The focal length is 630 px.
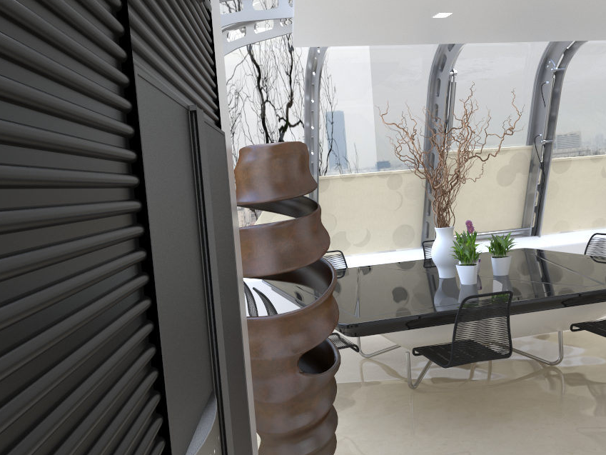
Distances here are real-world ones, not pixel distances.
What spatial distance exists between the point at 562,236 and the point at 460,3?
15.2 ft

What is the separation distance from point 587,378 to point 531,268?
1.06 meters

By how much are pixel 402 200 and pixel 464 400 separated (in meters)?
3.71

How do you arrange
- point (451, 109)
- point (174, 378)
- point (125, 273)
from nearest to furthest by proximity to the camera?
point (125, 273) < point (174, 378) < point (451, 109)

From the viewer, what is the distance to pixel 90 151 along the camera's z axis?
61 centimetres

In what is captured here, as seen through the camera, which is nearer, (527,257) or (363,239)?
(527,257)

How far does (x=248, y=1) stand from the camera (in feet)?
17.3

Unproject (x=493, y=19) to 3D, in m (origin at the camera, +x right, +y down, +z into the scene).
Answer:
(1.61, -1.75, 5.40)

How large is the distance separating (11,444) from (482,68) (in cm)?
792

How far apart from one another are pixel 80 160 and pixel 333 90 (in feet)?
22.6

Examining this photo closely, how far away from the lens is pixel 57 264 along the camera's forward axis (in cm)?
52

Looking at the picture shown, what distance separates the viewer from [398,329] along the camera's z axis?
13.4ft

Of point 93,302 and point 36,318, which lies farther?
point 93,302

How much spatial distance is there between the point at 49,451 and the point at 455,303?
4052 millimetres

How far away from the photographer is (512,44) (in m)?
7.53

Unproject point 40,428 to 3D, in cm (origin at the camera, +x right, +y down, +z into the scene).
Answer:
(-19, 14, 44)

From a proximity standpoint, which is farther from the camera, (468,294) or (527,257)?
(527,257)

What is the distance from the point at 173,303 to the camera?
92 centimetres

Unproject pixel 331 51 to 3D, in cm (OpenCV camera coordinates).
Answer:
(31, -193, 697)

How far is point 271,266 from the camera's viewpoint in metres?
2.66

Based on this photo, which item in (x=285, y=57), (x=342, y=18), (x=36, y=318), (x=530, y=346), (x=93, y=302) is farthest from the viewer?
(x=285, y=57)

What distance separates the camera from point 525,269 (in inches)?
218

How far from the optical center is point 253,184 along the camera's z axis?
272 centimetres
